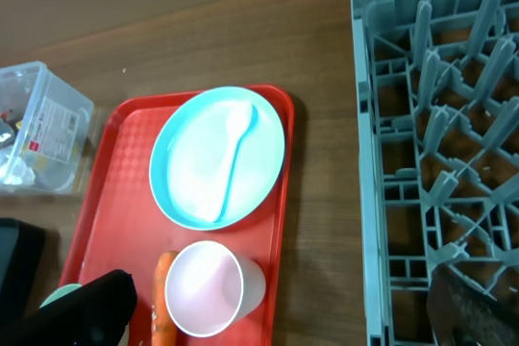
If a vertical line through the gripper splits the frame and I delete the piece holding the pink cup, is it the right or left piece that gets deleted?
(A) right
(B) left
B
If the robot's leftward approach in the camera view was meant to end in line with the pink cup, which error did it make, overshot or stopped short?
(A) stopped short
(B) overshot
A
